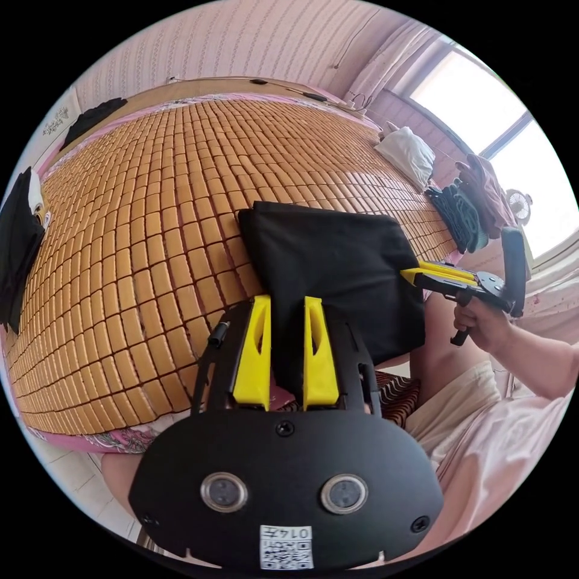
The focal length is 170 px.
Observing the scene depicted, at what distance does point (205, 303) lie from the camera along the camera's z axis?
6.39 inches

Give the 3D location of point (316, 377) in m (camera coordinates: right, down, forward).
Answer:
(0.011, 0.036, 0.069)

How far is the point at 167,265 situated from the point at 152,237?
0.046 metres

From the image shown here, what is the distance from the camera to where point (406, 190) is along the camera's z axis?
0.409m

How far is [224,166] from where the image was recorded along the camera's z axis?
8.81 inches

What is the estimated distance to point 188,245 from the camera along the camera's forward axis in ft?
0.561

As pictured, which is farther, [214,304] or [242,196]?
[242,196]

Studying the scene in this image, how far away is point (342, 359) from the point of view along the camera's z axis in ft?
0.248

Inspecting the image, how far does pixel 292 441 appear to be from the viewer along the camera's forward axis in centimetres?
4.1

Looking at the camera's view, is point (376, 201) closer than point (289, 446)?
No

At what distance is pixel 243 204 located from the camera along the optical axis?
207 millimetres

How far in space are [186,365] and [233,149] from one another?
1.224 ft

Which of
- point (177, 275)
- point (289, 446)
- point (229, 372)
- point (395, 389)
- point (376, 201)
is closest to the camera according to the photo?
point (289, 446)

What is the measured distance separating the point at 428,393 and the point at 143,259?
0.457 metres

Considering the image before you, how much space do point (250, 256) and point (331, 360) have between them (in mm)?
144

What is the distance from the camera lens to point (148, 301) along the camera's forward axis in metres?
0.144

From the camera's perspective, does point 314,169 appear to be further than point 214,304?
Yes

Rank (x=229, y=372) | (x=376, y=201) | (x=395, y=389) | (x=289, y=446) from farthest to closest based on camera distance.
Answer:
(x=376, y=201) > (x=395, y=389) > (x=229, y=372) > (x=289, y=446)

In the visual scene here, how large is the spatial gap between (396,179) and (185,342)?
26.12 inches

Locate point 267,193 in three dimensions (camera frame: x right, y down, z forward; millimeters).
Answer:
(-36, -152, 226)

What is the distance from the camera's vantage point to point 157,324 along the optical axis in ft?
0.462

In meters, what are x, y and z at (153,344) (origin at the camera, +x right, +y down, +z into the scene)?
(-0.140, 0.050, 0.134)
